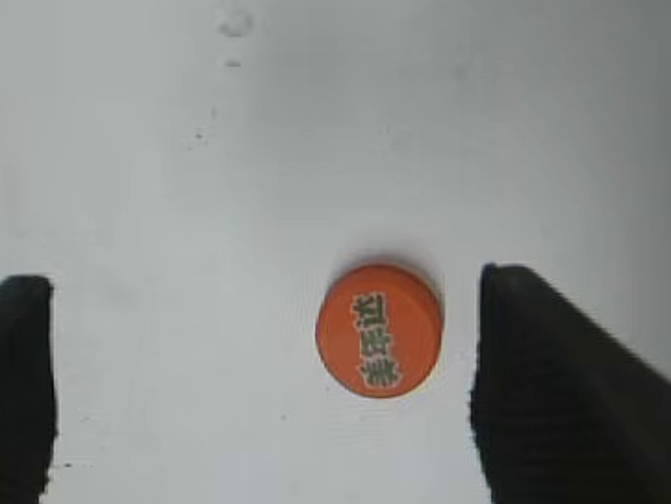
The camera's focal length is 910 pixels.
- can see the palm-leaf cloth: No
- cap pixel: (379, 328)
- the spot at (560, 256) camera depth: 0.212 m
